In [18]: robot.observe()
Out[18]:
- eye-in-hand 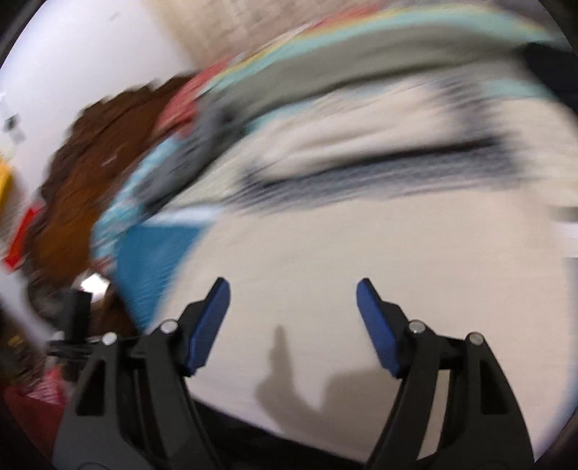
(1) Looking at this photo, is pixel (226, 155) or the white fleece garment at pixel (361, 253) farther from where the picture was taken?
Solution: Looks like pixel (226, 155).
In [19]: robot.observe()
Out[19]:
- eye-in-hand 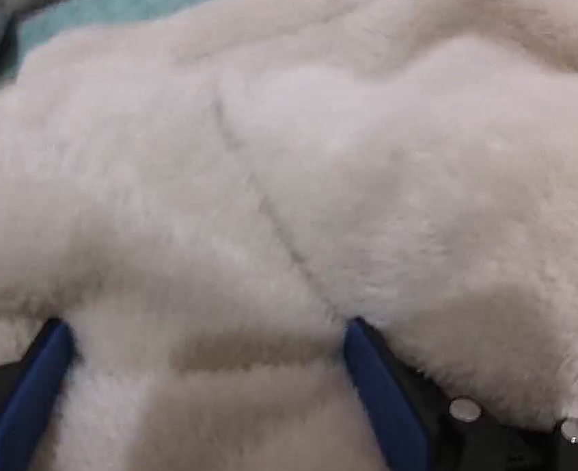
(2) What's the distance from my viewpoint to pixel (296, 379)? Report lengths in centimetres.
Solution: The camera is 10.5 centimetres from pixel (296, 379).
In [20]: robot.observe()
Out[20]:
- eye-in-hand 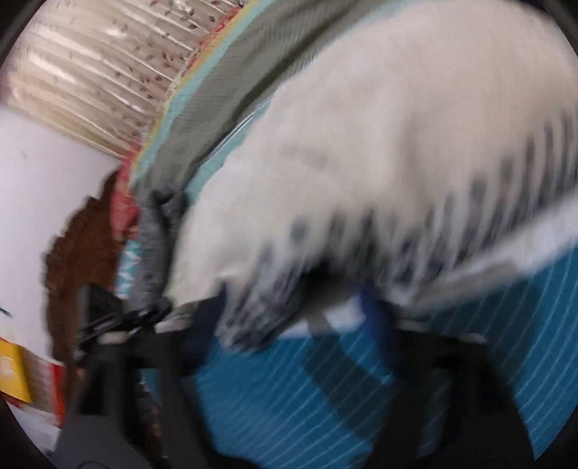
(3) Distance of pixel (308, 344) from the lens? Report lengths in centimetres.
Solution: Close to 14.2 centimetres.
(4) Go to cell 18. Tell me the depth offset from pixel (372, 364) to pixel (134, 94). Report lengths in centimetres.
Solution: Around 74.9 centimetres, I think.
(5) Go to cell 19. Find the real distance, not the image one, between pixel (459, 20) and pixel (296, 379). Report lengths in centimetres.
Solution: My estimate is 13.2 centimetres.
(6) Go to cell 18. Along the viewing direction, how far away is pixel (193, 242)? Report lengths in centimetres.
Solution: It's 31.1 centimetres away.
